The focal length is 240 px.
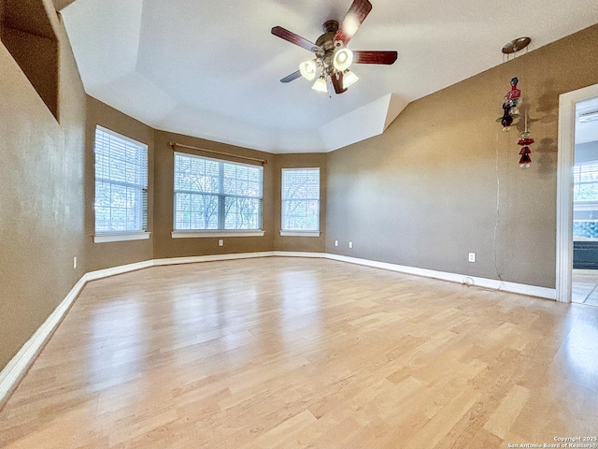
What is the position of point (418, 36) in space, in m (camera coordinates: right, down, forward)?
(1.24, -1.96, 2.47)

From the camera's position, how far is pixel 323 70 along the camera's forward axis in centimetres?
260

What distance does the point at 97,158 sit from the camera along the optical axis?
3240 millimetres

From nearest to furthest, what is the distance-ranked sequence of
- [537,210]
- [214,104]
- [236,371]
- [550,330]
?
[236,371], [550,330], [537,210], [214,104]

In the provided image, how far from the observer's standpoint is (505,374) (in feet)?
4.17

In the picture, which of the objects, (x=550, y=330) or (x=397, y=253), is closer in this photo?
(x=550, y=330)

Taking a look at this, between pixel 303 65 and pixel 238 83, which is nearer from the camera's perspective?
pixel 303 65

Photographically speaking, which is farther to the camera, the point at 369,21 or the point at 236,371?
the point at 369,21

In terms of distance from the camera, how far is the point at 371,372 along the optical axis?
4.20ft

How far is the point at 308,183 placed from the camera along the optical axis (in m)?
5.61

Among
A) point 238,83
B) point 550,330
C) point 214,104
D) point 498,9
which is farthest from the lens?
point 214,104

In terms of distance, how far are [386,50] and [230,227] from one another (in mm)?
4074

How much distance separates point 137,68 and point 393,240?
4.49m

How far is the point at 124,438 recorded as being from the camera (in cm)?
86

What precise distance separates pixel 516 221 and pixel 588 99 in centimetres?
129

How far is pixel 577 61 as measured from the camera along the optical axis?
7.78 feet

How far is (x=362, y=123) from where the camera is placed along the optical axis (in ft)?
14.2

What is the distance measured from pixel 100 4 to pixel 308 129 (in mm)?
3650

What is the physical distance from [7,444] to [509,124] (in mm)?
4260

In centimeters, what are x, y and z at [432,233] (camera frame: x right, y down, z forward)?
(200, 13, 358)

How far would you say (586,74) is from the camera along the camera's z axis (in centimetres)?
233

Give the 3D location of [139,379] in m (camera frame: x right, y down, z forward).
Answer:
(-0.81, 0.78, 1.20)

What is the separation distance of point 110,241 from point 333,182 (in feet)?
13.6
